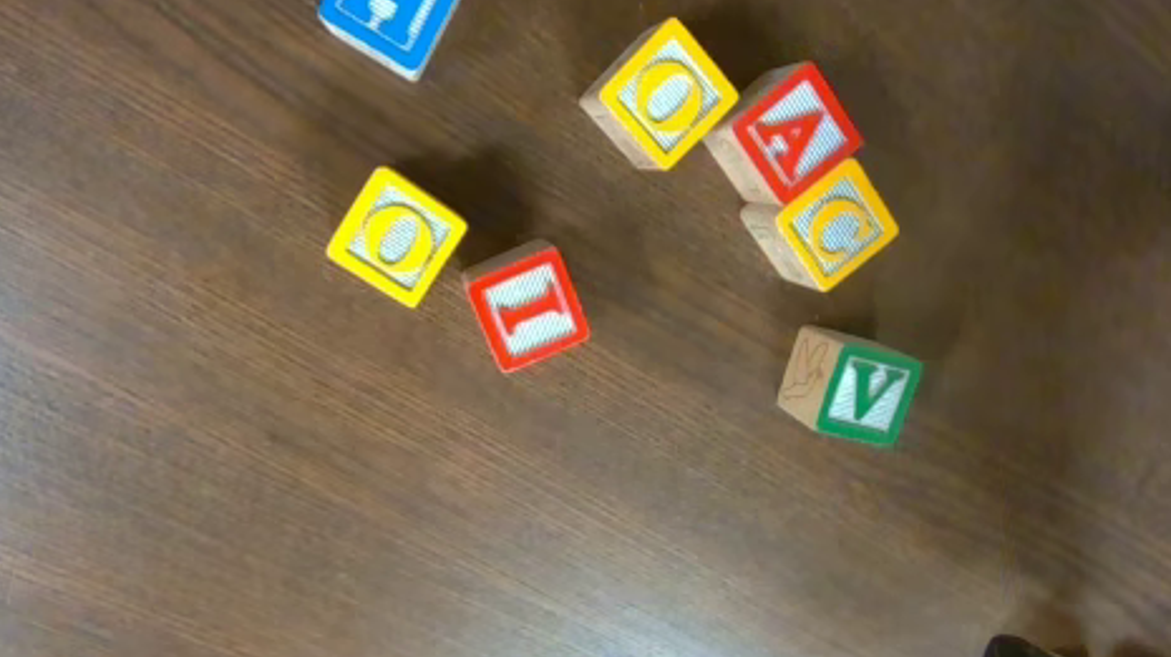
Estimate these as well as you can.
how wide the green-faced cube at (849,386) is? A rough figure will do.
4 centimeters
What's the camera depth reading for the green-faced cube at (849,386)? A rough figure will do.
26 centimeters
